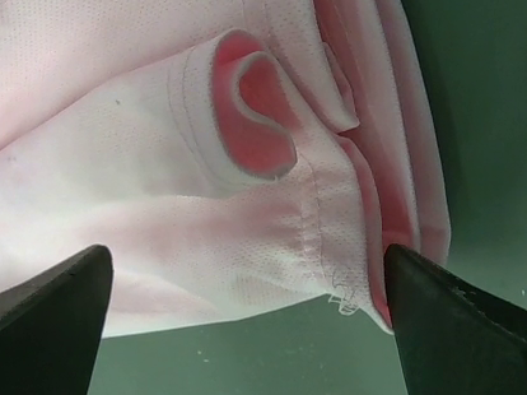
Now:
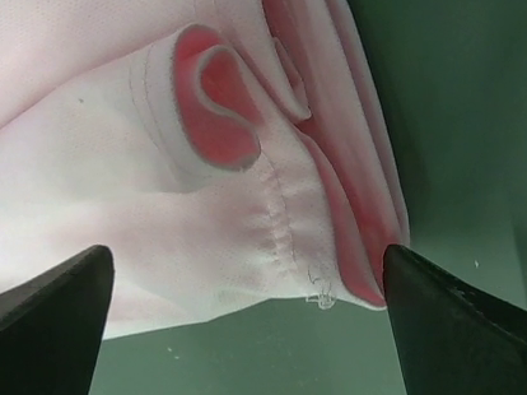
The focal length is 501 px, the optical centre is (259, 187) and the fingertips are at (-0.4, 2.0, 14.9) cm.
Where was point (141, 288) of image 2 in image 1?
[169, 283]
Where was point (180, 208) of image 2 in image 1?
[211, 210]
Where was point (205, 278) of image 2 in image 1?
[233, 275]
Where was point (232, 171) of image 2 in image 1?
[266, 179]
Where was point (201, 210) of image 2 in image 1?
[233, 212]
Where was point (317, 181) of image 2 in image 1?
[355, 187]
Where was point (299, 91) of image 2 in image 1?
[347, 97]
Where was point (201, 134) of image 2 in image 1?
[237, 141]
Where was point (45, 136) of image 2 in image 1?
[81, 136]
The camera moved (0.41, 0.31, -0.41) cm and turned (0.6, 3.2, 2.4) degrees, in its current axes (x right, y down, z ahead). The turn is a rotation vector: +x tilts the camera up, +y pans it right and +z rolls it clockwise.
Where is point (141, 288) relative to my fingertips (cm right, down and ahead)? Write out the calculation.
Same point in image 1: (169, 283)
Lens distortion: too large to triangulate
Estimated depth ≈ 18.6 cm
Right of the camera = (x - centre x) · depth / focal length = (141 - 259) · 18.6 / 501 = -4.4 cm
Down from the camera = (y - centre y) · depth / focal length = (288 - 187) · 18.6 / 501 = 3.7 cm
From the fingertips = (right, down, depth) - fingertips = (-4.4, 3.7, 18.6) - (-0.4, 2.0, 14.9) = (-4.0, 1.7, 3.7) cm
If I closed now, would that point be between the fingertips? no
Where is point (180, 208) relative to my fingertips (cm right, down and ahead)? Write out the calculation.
Same point in image 1: (211, 210)
Lens distortion: small
Without the rotation = (211, 210) rotated by (-0.6, -3.2, -2.4) degrees = (184, 218)
Disparity in y = 218 - 208 = 10 px
Pixels from centre = 218 - 187 = 31 px
Depth = (focal length · move down - pixels from centre · move ahead) / disparity = (501 · 0.31 - 31 · (-0.41)) / 10 = (155.31 - (-12.71)) / 10 = 168.02 / 10 = 16.8 cm
Right of the camera = (x - centre x) · depth / focal length = (180 - 259) · 16.8 / 501 = -2.6 cm
Down from the camera = (y - centre y) · depth / focal length = (208 - 187) · 16.8 / 501 = 0.7 cm
From the fingertips = (right, down, depth) - fingertips = (-2.6, 0.7, 16.8) - (-0.4, 2.0, 14.9) = (-2.2, -1.3, 1.9) cm
If I closed now, would that point be between the fingertips? no
